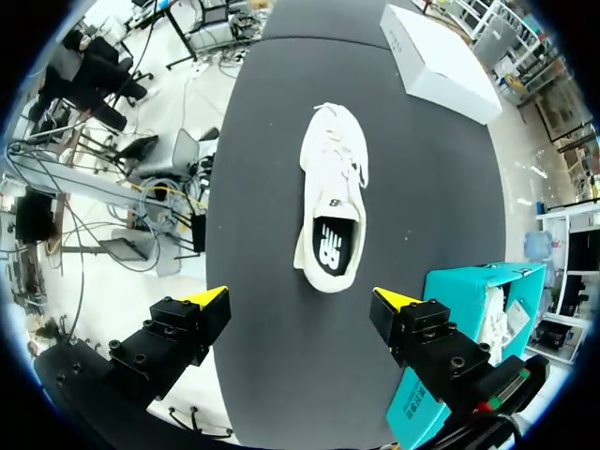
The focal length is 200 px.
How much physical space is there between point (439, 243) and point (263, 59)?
0.565 meters

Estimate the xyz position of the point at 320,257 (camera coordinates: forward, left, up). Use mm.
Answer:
(282, -27, -52)

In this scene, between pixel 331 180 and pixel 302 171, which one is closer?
pixel 331 180

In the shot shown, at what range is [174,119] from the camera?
116.8 cm

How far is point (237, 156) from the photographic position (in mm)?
334

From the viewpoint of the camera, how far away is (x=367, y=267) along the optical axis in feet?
1.028

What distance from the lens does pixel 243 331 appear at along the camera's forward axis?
308 mm

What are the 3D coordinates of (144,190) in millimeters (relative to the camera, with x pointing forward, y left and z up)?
(769, 795, 154)

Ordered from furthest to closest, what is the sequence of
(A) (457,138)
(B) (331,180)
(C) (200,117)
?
(C) (200,117) > (A) (457,138) > (B) (331,180)

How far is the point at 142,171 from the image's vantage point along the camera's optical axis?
80.5cm

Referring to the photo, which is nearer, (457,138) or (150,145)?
(457,138)

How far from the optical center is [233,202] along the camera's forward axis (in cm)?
32.7

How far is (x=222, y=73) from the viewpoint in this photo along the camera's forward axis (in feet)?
3.906

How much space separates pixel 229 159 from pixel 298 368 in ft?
1.350

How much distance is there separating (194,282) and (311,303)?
3.444 ft

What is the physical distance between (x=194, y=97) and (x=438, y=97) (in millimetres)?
1605

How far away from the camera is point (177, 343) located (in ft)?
0.177

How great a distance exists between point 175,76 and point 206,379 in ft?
8.644

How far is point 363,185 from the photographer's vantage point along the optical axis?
31.1 cm

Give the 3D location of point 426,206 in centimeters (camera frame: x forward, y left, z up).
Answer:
(32.1, -23.4, 2.7)

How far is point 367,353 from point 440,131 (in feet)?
1.616

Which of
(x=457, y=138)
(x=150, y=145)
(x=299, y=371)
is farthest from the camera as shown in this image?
(x=150, y=145)
